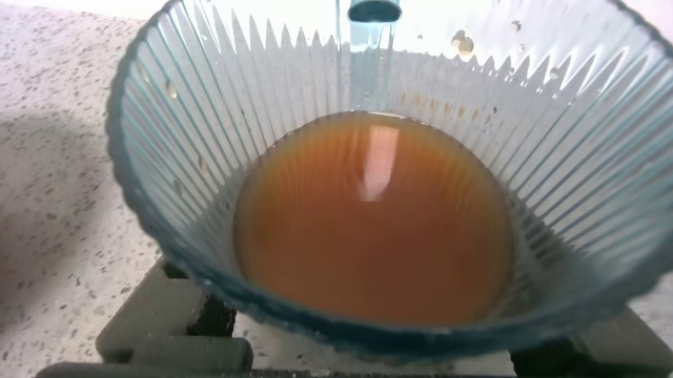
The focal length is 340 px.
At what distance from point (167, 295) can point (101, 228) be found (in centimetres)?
11.7

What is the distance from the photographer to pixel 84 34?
24.9 centimetres

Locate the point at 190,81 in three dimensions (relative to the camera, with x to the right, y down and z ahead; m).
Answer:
(-0.040, -0.031, 0.096)

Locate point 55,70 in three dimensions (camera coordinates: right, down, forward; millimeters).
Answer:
(-186, -82, 225)

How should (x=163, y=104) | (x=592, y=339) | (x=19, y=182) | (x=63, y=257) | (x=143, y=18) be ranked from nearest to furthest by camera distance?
(x=592, y=339) → (x=163, y=104) → (x=63, y=257) → (x=19, y=182) → (x=143, y=18)

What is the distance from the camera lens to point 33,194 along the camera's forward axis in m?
0.171

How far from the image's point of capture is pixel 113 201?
16.9 centimetres

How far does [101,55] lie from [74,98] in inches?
1.75

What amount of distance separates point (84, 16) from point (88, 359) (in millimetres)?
261

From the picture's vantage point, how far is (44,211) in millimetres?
165

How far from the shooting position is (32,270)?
14.8 cm

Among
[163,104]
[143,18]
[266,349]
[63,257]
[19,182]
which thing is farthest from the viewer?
[143,18]

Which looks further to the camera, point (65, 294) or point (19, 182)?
point (19, 182)

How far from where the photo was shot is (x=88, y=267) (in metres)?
0.150

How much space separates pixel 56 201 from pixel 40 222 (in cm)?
1.2

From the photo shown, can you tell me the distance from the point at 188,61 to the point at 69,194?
0.412ft

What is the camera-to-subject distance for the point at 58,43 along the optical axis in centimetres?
24.2

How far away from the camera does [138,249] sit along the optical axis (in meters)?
0.154

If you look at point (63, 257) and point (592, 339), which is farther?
point (63, 257)

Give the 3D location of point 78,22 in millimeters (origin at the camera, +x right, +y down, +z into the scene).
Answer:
(-195, -130, 258)

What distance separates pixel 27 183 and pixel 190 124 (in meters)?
0.143

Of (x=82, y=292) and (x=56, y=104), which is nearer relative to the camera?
(x=82, y=292)

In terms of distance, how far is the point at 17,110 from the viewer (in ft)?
0.670
